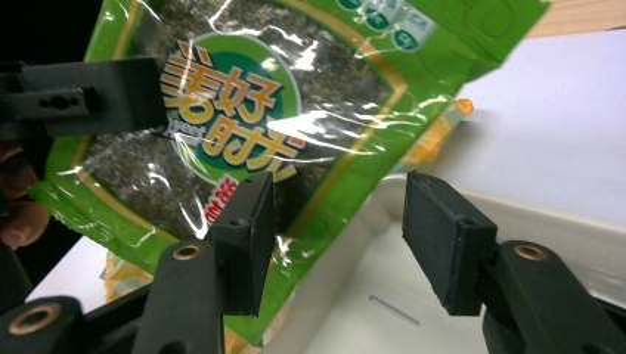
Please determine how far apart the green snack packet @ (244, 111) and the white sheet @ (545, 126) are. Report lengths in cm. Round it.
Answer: Roughly 21 centimeters
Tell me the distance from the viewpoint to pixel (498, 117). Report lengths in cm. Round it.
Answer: Roughly 24 centimeters
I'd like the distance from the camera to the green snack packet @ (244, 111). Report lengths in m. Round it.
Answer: Roughly 0.12 meters
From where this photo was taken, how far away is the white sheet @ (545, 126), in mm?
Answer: Roughly 217 millimeters
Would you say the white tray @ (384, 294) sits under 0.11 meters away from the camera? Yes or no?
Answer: No
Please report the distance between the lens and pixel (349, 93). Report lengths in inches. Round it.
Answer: Roughly 4 inches
